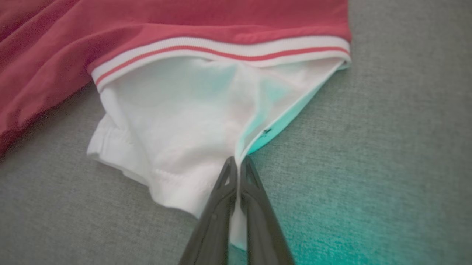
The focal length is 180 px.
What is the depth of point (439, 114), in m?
0.09
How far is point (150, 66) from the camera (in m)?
0.10
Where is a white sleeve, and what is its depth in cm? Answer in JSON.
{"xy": [177, 125], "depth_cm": 10.3}
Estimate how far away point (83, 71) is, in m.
0.11
